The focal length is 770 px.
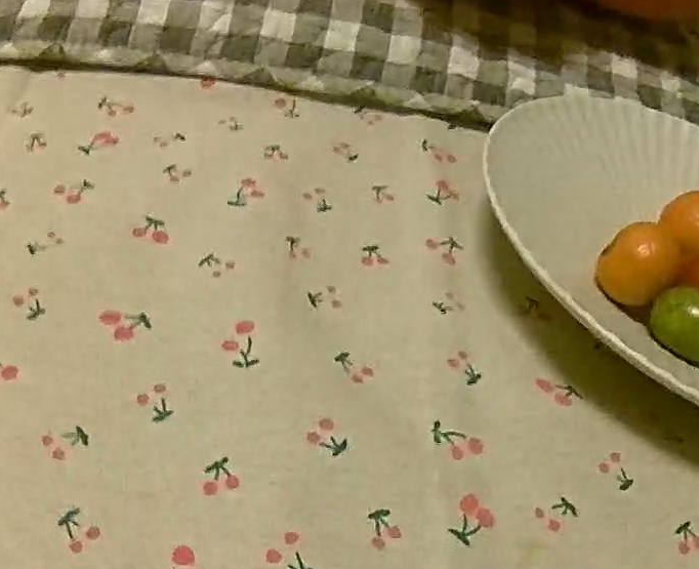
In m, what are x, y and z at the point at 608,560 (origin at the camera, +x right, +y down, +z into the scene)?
(0.079, 0.084, 0.214)

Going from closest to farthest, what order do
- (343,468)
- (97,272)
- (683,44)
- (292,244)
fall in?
1. (343,468)
2. (97,272)
3. (292,244)
4. (683,44)

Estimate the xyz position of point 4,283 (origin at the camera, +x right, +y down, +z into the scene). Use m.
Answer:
(-0.120, -0.004, 0.247)

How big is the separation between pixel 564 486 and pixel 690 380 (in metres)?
0.06

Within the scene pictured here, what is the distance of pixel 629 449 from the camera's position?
24.6cm

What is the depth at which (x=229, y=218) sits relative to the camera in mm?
286

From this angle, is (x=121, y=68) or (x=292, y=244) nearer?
(x=292, y=244)

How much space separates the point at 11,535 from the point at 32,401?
0.148 feet

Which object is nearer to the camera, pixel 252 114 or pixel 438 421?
pixel 438 421

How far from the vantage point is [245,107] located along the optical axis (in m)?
0.35

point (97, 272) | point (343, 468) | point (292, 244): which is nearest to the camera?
point (343, 468)

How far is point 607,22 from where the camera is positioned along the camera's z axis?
0.41 meters

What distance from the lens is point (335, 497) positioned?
21.0 centimetres

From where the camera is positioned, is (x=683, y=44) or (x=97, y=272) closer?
(x=97, y=272)

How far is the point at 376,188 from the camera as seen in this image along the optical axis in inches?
12.85

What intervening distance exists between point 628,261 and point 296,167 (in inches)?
5.53

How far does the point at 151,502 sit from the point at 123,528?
0.037 ft

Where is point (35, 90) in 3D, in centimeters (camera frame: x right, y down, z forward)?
(-15.0, -9.6, 33.5)

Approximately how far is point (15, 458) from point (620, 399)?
20.4 centimetres

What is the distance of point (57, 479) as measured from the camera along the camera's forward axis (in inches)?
7.87

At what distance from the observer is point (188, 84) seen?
35.1cm

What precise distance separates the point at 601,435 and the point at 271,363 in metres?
0.11

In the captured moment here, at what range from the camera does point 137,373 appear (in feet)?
0.76
